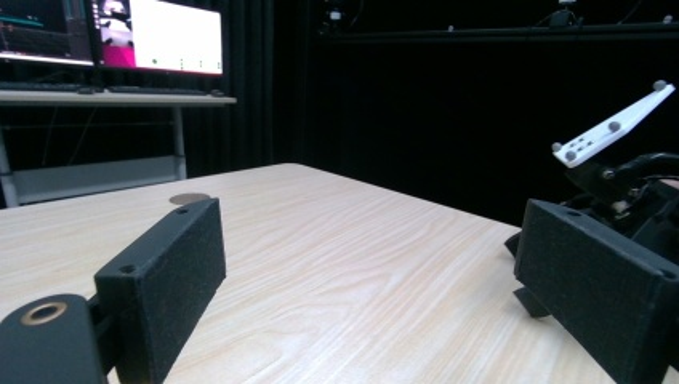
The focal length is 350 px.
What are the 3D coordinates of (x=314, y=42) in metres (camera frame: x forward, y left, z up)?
(1.590, 0.114, 0.688)

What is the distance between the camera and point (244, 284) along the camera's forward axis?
0.274 meters

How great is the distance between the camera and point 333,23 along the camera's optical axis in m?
1.571

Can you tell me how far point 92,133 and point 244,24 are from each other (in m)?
1.201

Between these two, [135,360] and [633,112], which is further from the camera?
[633,112]

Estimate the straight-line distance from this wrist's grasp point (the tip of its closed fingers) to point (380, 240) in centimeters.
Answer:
26.1

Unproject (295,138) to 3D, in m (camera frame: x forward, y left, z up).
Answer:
(1.726, 0.219, 0.267)

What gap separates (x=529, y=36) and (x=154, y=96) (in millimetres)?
1477

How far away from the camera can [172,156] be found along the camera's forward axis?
2.048 m

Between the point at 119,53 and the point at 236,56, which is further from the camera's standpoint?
the point at 236,56

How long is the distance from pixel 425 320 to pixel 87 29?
198.4cm

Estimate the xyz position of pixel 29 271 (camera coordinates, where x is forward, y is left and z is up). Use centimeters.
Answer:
(26.8, 24.1, -6.2)

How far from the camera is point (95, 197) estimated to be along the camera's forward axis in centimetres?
42.6

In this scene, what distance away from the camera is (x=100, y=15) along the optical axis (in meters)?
1.588

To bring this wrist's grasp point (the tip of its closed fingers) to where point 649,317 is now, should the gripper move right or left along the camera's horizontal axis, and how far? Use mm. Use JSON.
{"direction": "right", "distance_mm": 47}

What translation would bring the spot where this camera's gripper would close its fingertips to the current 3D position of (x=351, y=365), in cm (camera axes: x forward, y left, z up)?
(9.0, 0.3, -9.4)

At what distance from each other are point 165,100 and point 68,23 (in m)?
0.537

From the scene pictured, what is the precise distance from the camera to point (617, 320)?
0.069 m

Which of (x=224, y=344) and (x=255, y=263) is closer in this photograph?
(x=224, y=344)

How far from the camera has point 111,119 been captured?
1865mm

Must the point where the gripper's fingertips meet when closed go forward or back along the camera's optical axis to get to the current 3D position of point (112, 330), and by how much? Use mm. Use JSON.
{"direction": "back", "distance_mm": 52}

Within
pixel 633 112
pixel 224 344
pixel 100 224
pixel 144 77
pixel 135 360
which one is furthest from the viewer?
pixel 144 77

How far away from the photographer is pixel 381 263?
32.3 centimetres

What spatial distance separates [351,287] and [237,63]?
2.455 metres

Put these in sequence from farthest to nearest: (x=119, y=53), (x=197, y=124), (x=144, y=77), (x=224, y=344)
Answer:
(x=197, y=124) > (x=144, y=77) > (x=119, y=53) > (x=224, y=344)

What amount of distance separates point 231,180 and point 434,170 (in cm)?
99.0

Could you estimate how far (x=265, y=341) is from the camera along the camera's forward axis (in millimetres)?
216
